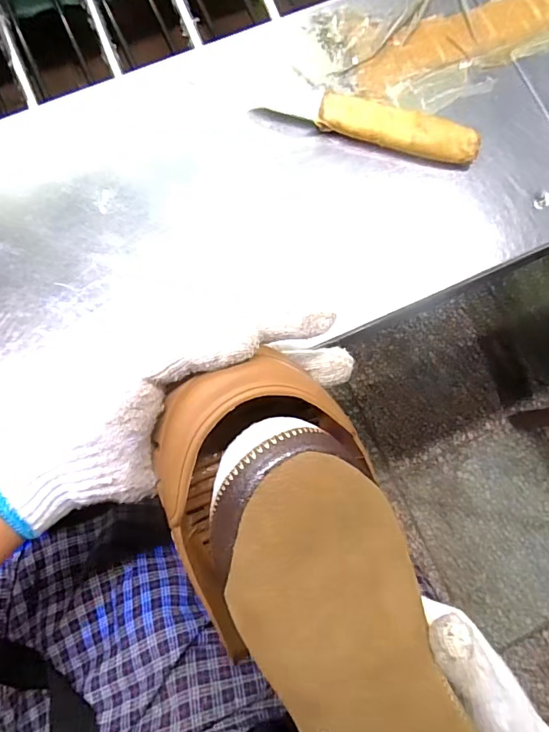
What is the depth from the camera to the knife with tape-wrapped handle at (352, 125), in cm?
31.9
